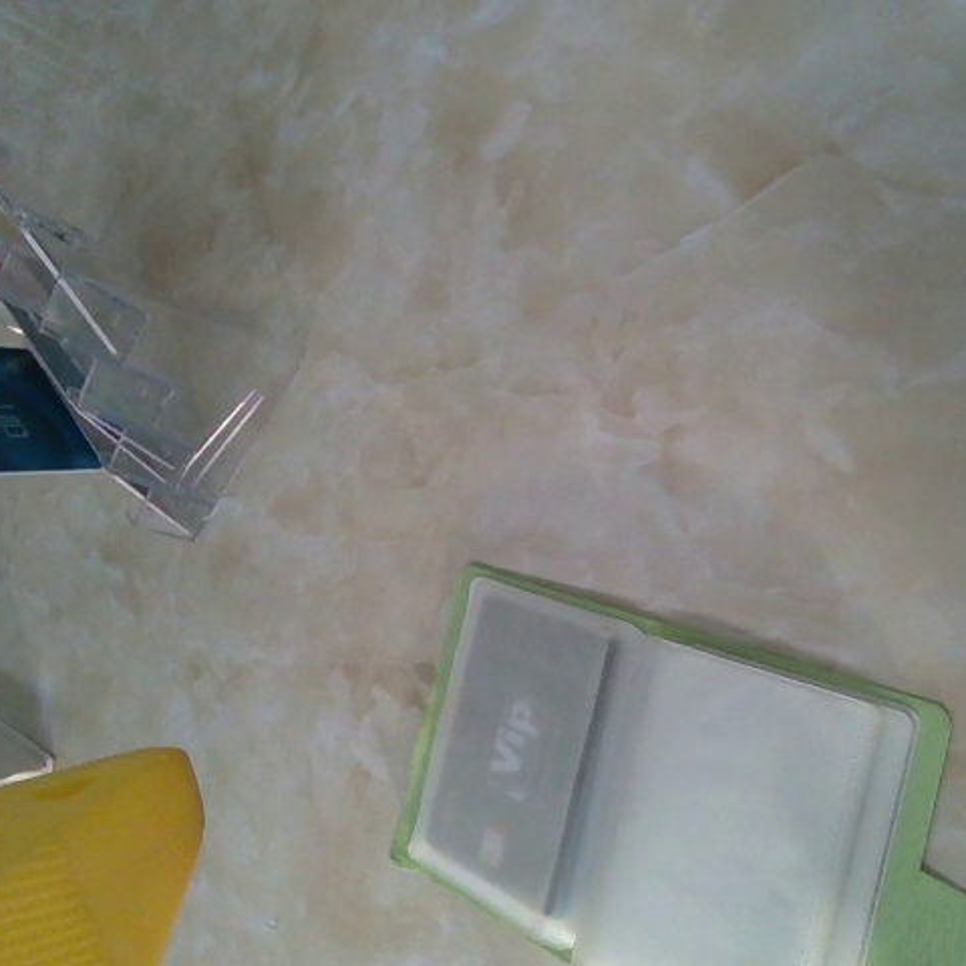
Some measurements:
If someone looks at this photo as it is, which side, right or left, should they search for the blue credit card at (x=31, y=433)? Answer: left
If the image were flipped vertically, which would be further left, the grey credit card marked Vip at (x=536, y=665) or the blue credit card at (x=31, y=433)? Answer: the blue credit card
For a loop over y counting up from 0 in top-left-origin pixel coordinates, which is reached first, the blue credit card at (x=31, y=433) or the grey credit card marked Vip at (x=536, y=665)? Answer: the blue credit card
